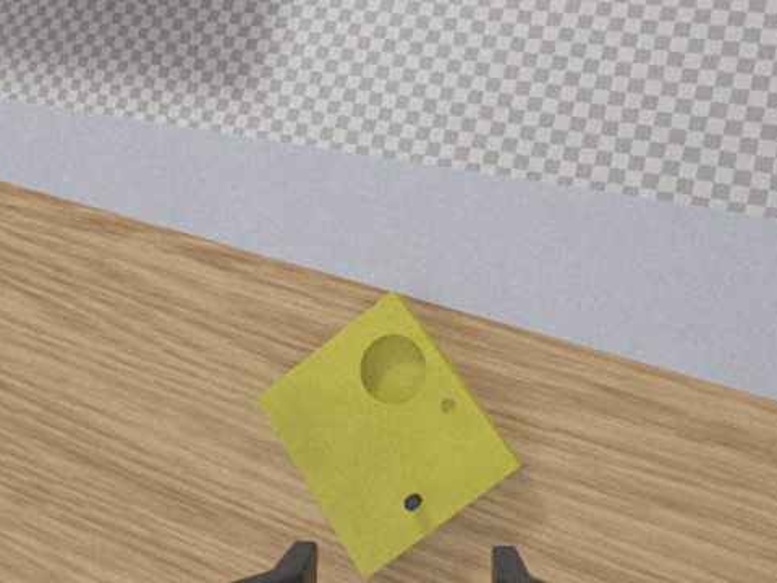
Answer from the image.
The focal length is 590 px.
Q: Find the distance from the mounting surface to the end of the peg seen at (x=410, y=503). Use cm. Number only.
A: 1
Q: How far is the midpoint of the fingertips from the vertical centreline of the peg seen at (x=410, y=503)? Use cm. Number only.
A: 3
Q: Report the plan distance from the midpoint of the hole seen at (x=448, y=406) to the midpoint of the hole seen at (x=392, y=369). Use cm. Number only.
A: 4
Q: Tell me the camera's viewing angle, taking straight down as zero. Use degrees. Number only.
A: 20
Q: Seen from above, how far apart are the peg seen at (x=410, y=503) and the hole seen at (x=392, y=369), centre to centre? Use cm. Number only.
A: 7
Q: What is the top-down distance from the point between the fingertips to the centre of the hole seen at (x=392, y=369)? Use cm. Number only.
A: 8
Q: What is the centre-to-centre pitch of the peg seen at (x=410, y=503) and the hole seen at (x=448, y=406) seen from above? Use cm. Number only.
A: 5
